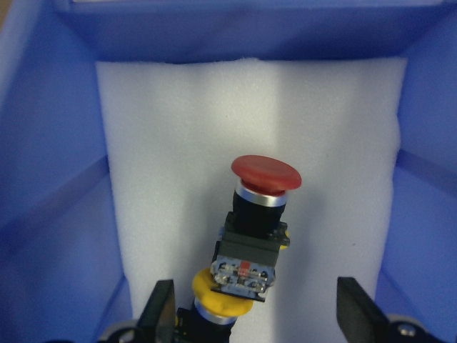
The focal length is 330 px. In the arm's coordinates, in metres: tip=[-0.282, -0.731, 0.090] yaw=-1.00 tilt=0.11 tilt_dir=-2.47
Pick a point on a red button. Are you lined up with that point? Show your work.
Red button: at (265, 175)
Where the gripper would land: (251, 270)
Offset right in the picture: about 0.007 m
Offset up in the picture: about 0.052 m
Picture right, in the arm's axes = (cos(yaw), sin(yaw)) = (cos(-1.00), sin(-1.00)) = (0.540, -0.841)
Picture up, in the arm's axes = (-sin(yaw), cos(yaw)) = (0.841, 0.540)
Move = offset right * picture right + offset up * picture up = 0.007 * (0.540, -0.841) + 0.052 * (0.841, 0.540) = (0.048, 0.022) m
Goal = tip + move = (-0.282, -0.731) + (0.048, 0.022) = (-0.234, -0.709) m
Length of the move = sqrt(0.048^2 + 0.022^2) = 0.053 m
Lined up (within 0.02 m)? 0.053 >= 0.02, so no
